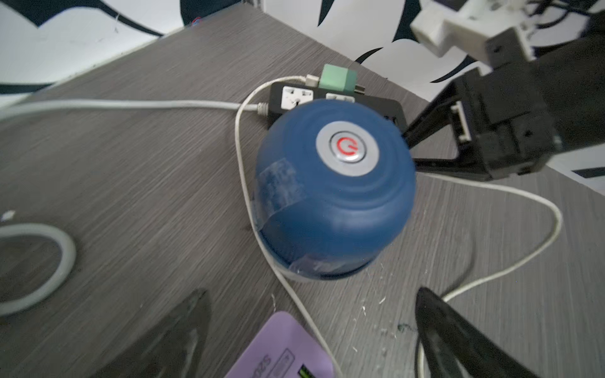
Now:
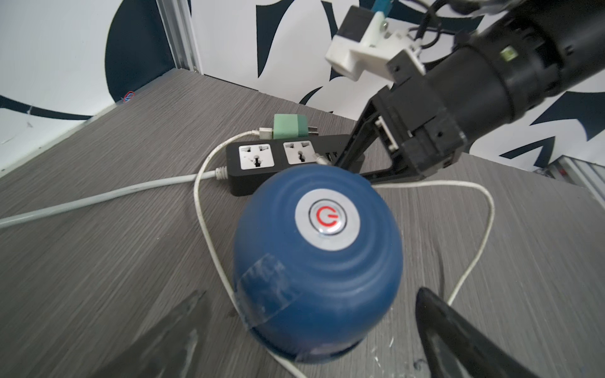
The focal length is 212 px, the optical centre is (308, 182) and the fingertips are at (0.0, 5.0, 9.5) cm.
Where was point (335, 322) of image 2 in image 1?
[330, 233]
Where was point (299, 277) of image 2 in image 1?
[306, 184]
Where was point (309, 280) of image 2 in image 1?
[315, 189]
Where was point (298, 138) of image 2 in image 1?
[343, 93]
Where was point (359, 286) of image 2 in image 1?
[361, 209]
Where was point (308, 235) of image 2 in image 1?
[324, 156]
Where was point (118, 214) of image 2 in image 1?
[172, 122]
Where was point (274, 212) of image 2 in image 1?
[298, 129]
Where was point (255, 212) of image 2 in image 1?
[281, 127]
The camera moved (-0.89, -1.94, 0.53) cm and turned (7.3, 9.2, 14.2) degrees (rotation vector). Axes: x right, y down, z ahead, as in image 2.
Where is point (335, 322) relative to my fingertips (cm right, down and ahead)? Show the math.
Match in image 1: (330, 233)
Lens distortion: small, but non-square pixels can throw off triangulation
Estimated depth ≈ 7.8 cm
Right of the camera ≈ 1.0 cm
Down from the camera ≈ 4.9 cm
Offset = (right, down, depth) - fingertips = (1.0, 4.9, 7.8) - (0.0, 5.0, 9.5) = (1.0, -0.1, -1.7) cm
Would closing now pinch that exact spot? yes
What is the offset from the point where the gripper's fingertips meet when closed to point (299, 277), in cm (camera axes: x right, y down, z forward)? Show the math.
Match in image 1: (306, 184)
Lens distortion: small, but non-square pixels can throw off triangulation
Estimated depth ≈ 7.9 cm
Right of the camera ≈ -0.3 cm
Down from the camera ≈ 3.4 cm
Offset = (right, down, depth) - fingertips = (-0.3, 3.4, 7.9) - (0.0, 5.0, 9.5) = (-0.3, -1.6, -1.6) cm
Would closing now pinch that exact spot? no
